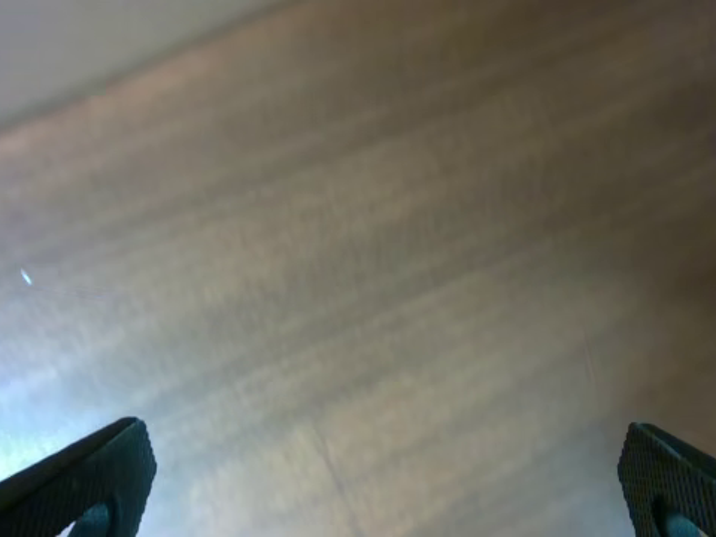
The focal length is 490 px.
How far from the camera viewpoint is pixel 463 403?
34.6 cm

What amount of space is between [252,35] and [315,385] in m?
0.274

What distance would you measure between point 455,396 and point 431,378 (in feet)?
0.071

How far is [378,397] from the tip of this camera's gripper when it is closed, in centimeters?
25.9

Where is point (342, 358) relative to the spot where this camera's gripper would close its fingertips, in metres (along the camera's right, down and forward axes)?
(-0.016, 0.030, 0.255)

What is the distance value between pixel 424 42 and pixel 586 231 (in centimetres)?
19.9

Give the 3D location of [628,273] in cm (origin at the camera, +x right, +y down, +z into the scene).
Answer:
(21.0, 0.4, 36.2)

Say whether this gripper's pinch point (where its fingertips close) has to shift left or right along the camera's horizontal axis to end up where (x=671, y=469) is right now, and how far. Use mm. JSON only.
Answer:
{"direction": "right", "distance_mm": 45}

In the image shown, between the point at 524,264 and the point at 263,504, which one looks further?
the point at 524,264

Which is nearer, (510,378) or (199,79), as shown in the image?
(510,378)

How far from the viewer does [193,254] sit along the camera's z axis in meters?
0.360

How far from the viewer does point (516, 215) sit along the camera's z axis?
367mm

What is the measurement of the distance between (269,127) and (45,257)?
0.609 ft

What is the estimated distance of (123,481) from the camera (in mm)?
87

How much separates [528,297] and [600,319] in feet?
0.191

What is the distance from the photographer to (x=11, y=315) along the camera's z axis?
1.156ft

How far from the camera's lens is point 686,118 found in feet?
1.250

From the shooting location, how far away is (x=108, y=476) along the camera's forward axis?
0.271 feet

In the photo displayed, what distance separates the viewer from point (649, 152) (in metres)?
0.376

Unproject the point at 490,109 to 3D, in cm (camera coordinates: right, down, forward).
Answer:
(10.6, -12.6, 37.8)

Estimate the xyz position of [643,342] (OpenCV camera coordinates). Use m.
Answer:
(0.218, 0.056, 0.355)

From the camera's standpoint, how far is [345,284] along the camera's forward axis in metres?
0.358

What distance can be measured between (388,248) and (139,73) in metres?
0.233

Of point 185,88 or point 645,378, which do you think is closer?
point 645,378

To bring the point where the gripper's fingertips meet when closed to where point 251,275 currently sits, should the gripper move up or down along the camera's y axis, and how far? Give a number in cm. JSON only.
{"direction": "up", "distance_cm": 3.0}
